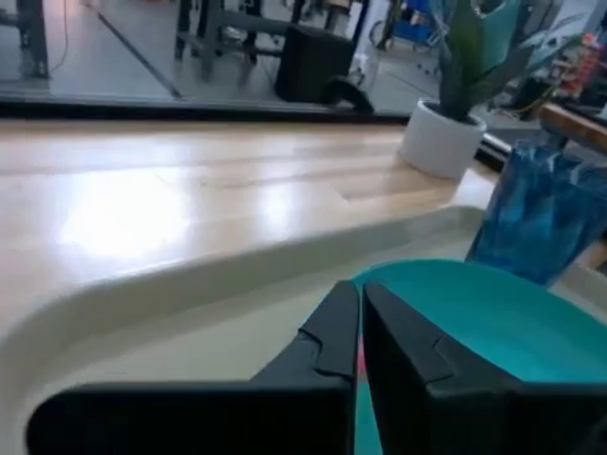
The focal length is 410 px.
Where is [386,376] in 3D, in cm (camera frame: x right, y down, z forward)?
(1.6, 2.9, 7.8)

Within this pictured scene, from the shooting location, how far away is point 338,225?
0.37 metres

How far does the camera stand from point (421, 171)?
0.54 meters

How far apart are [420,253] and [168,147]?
0.26 meters

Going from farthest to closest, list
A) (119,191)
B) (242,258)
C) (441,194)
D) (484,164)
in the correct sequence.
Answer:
(484,164), (441,194), (119,191), (242,258)

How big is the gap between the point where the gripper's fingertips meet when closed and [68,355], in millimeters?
163

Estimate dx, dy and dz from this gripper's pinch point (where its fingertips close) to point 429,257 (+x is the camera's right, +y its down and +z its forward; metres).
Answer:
(0.095, 0.006, 0.249)

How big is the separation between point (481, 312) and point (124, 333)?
0.23m

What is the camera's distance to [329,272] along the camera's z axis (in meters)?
0.31

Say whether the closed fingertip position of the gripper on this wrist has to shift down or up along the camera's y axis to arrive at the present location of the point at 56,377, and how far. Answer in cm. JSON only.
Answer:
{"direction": "down", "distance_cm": 4.7}

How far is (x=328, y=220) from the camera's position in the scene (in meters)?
0.38

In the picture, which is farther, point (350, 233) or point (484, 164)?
point (484, 164)

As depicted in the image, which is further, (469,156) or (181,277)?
(469,156)

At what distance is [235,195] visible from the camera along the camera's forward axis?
0.37m

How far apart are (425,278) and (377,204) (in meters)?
0.16

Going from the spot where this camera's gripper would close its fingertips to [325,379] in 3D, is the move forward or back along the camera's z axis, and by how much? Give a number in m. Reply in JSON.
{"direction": "back", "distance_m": 0.050}

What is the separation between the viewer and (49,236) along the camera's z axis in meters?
0.27

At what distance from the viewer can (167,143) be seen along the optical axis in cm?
41.4

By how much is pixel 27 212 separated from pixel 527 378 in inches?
13.41

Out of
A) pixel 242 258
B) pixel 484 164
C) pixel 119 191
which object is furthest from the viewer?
pixel 484 164

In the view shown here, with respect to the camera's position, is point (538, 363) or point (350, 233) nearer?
point (538, 363)

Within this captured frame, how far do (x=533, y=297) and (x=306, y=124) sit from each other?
38.4 centimetres

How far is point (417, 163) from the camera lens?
540mm

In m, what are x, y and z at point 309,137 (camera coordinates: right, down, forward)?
(0.008, -0.116, 0.529)

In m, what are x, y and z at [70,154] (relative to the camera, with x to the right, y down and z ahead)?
(-0.192, -0.060, 0.349)

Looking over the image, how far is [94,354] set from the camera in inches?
8.04

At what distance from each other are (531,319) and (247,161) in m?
0.30
